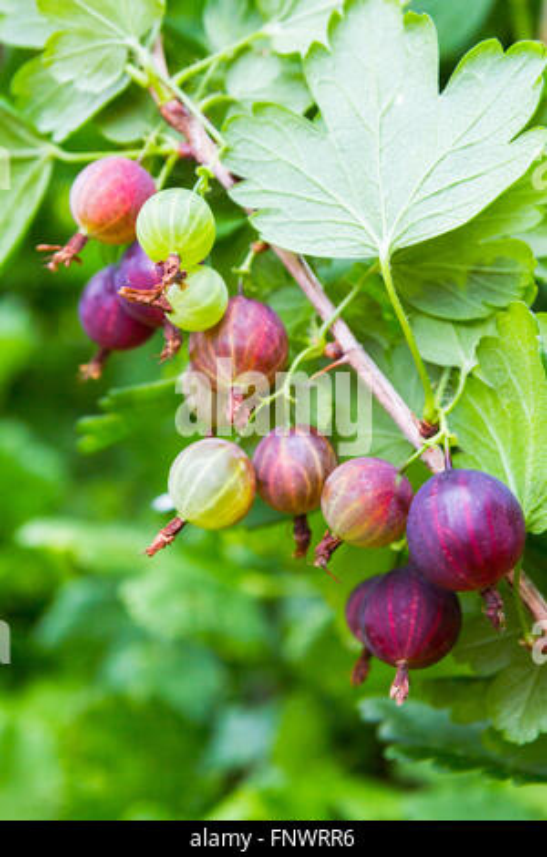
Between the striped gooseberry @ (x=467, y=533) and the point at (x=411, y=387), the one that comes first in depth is the striped gooseberry @ (x=467, y=533).
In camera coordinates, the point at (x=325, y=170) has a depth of 21.1 centimetres.
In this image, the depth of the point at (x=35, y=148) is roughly 24.5 centimetres.
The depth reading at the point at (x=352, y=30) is 21.2 centimetres.
